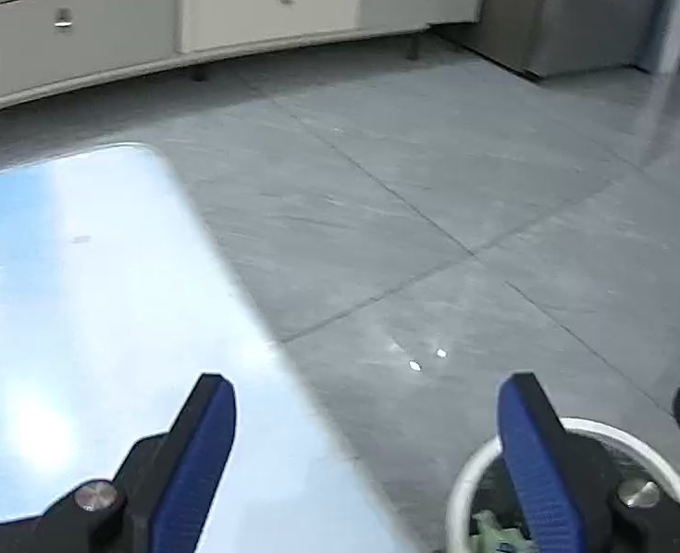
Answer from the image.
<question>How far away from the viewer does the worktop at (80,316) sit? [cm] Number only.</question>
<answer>28.8</answer>
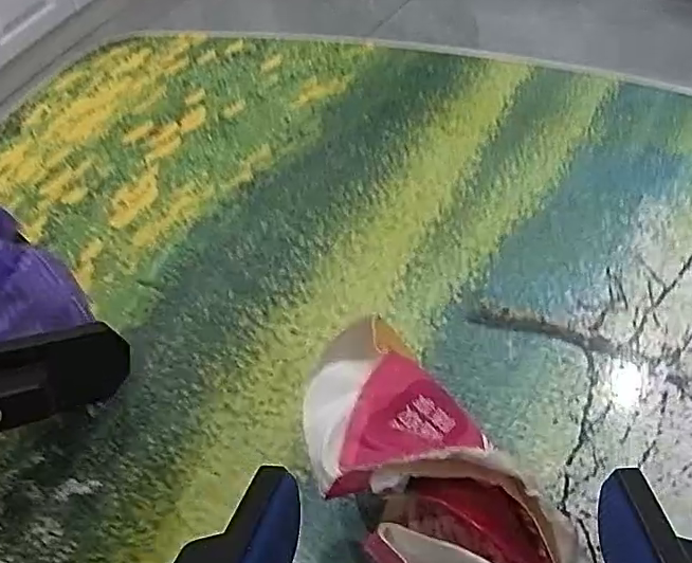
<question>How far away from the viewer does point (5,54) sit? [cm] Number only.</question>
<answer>164.2</answer>
